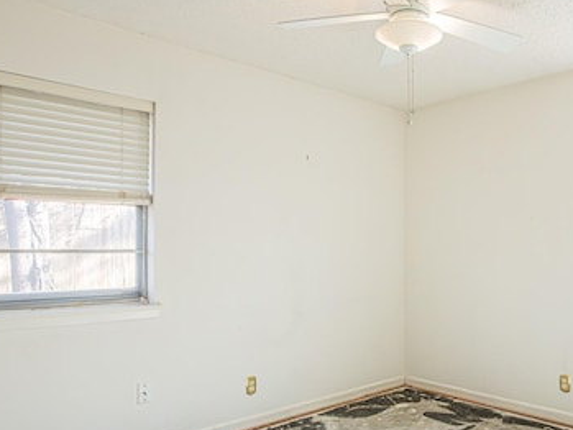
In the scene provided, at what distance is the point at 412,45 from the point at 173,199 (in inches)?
67.7

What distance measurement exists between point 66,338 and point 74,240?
1.77ft

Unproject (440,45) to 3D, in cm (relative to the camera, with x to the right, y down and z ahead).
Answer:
(94, -103, 319)

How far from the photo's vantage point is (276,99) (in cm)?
389

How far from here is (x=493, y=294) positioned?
12.7 feet

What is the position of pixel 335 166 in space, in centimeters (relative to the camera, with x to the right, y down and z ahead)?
(40, -38, 420)

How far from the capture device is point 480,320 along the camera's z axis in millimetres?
3954

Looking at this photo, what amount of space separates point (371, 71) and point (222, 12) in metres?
1.18

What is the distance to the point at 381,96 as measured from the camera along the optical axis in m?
4.28

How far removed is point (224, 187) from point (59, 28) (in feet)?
3.99

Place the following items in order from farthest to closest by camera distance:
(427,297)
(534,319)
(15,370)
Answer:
(427,297) > (534,319) > (15,370)

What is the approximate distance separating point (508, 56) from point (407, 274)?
2.05m

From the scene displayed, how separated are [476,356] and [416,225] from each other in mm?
1235

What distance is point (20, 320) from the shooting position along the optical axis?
2.85 metres

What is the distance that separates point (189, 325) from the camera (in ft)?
11.2

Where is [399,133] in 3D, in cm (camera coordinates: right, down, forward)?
(102, -72, 467)

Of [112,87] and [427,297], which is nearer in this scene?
[112,87]

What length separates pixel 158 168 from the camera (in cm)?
335

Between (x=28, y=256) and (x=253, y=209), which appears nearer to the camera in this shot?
(x=28, y=256)

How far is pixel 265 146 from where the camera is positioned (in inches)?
150

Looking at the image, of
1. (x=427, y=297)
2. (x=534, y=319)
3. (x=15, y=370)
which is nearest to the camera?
(x=15, y=370)

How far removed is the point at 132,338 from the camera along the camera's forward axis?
3195 millimetres

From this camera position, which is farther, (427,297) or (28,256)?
(427,297)
